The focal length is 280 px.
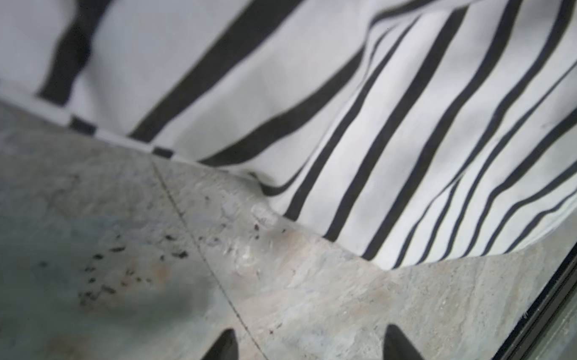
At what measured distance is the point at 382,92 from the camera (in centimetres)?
9.9

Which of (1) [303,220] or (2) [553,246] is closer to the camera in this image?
(1) [303,220]

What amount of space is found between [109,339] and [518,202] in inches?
7.78

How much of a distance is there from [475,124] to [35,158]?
14.5 centimetres

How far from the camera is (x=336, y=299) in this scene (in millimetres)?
136

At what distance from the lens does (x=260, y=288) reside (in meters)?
0.116

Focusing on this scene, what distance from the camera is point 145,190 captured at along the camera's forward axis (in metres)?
0.089

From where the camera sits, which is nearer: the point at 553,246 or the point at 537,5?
the point at 537,5

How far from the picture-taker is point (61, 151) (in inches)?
3.08

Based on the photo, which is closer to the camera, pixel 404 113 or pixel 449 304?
pixel 404 113

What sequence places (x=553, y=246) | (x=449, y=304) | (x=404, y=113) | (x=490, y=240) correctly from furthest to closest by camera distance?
(x=553, y=246) → (x=449, y=304) → (x=490, y=240) → (x=404, y=113)

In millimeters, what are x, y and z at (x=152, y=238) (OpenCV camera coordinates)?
(-43, 17, 94)

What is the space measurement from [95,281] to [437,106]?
12.9 centimetres

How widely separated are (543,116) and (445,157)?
4.8 centimetres

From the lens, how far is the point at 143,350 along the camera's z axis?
105mm

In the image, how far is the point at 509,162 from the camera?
5.22 inches

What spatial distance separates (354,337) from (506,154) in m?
0.116

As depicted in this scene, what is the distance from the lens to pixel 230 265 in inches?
4.24

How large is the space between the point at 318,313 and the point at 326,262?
2.5 centimetres

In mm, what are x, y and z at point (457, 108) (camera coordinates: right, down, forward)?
(66, -26, 106)

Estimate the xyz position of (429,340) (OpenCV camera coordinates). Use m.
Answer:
(0.095, 0.101, 0.184)

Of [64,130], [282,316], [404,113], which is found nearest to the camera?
[64,130]

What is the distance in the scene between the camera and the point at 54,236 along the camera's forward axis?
0.084 m
